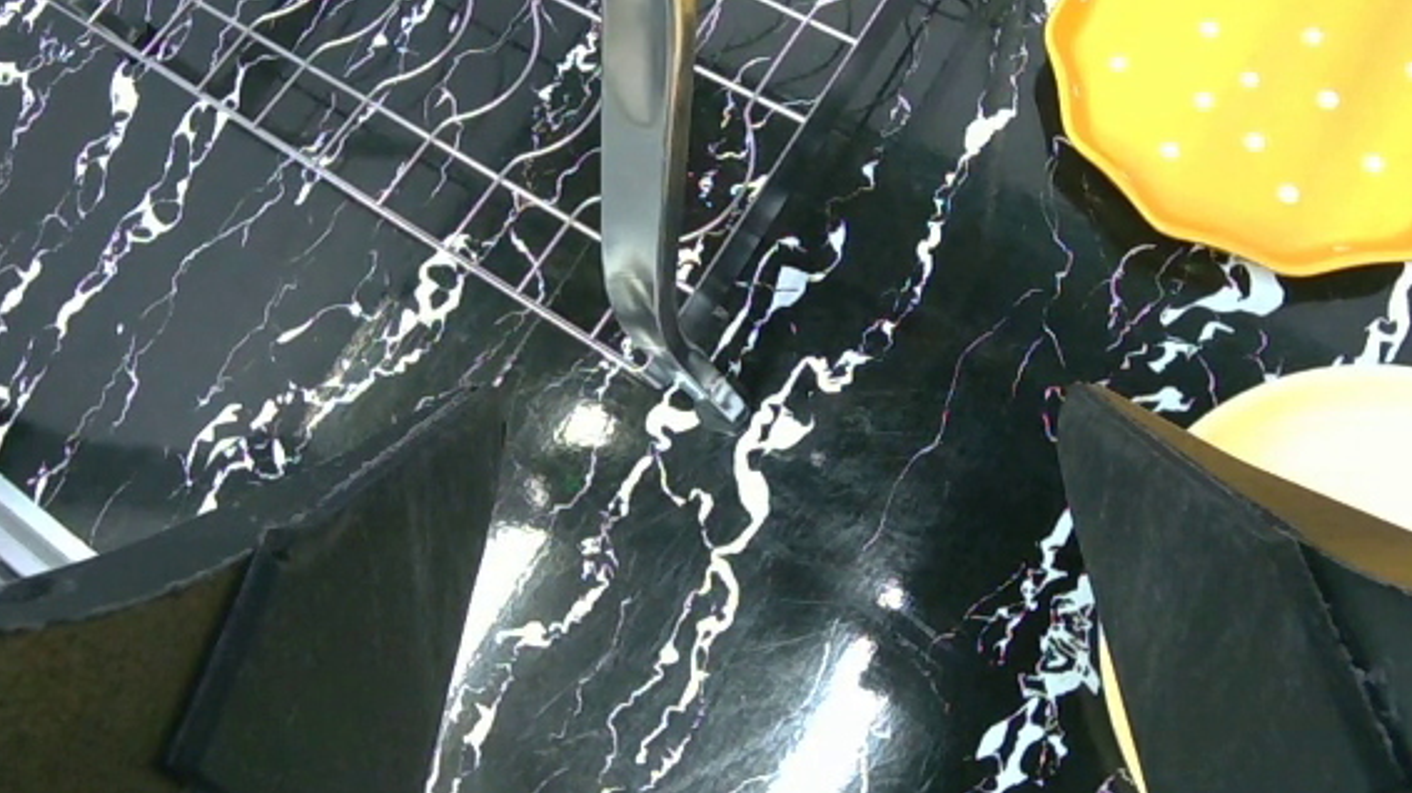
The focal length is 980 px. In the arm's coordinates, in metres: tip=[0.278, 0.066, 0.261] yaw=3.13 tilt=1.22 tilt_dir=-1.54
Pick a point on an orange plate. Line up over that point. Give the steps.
Orange plate: pixel (1310, 61)
Spot straight below the gripper: (866, 547)
Gap right in the picture ≈ 0.194 m
Gap up in the picture ≈ 0.192 m
Picture right, in the arm's axes = (cos(yaw), sin(yaw)) = (cos(3.13), sin(3.13)) = (-1.000, 0.012)
Picture up, in the arm's axes = (-sin(yaw), cos(yaw)) = (-0.012, -1.000)
Move = gap right * picture right + gap up * picture up = 0.194 * (-1.000, 0.012) + 0.192 * (-0.012, -1.000) = (-0.196, -0.190) m
Goal = tip + move = (0.278, 0.066) + (-0.196, -0.190) = (0.082, -0.124) m
Distance to move = sqrt((-0.196)^2 + (-0.190)^2) = 0.273 m
Lined up to begin with (within 0.02 m)? 0.273 >= 0.02, so no
